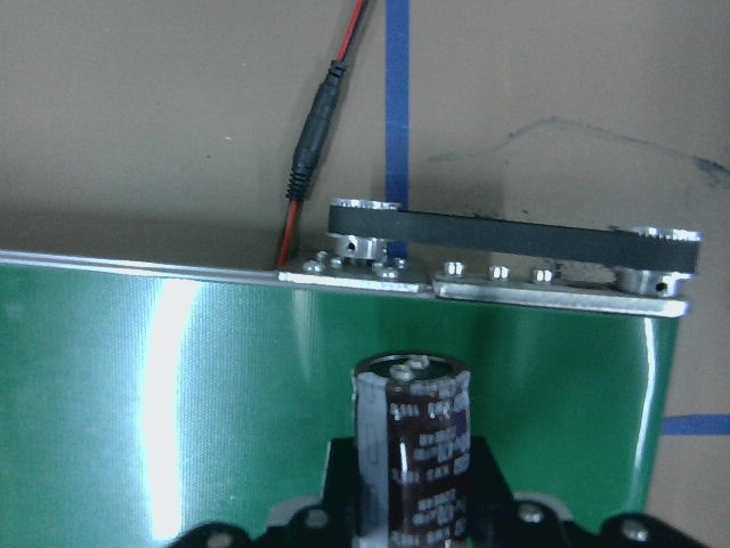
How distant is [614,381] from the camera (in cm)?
17.0

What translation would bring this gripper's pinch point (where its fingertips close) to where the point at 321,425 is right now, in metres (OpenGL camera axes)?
(-0.028, 0.009, -0.016)

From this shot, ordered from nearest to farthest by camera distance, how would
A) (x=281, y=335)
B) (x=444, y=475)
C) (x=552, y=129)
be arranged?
(x=444, y=475) → (x=281, y=335) → (x=552, y=129)

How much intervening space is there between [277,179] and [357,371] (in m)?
0.120

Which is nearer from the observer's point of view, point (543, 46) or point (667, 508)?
point (543, 46)

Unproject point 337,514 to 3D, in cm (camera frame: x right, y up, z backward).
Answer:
(-0.8, -5.3, -11.4)

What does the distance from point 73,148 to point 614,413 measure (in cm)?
24.3

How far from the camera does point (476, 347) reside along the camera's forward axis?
0.170 meters

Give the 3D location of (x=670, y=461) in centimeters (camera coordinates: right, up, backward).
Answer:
(13.6, -8.7, -23.9)

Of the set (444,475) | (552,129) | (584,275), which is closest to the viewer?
(444,475)

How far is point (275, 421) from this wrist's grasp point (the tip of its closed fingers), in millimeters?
47

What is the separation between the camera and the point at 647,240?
6.77 inches

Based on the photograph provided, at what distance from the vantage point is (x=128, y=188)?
23.6 cm

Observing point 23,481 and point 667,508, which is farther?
point 667,508

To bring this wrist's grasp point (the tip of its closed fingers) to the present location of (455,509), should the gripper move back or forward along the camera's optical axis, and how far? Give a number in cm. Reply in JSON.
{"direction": "back", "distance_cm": 3.3}

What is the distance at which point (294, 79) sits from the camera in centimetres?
22.6

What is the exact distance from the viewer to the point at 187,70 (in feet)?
0.747

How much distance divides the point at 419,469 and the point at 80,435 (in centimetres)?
12.4

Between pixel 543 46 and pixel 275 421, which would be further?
pixel 543 46

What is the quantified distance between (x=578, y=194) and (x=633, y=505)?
0.122 metres

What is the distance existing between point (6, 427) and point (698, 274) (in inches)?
10.90

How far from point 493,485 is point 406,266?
93 mm

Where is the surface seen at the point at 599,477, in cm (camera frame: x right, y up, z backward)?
(7.5, -6.8, -17.3)

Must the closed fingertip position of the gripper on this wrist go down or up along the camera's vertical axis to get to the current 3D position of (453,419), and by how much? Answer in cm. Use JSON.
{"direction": "up", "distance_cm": 2.4}

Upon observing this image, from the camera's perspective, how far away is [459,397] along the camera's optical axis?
13.0 centimetres

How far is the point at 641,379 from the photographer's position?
0.557 ft

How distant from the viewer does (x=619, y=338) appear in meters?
0.168
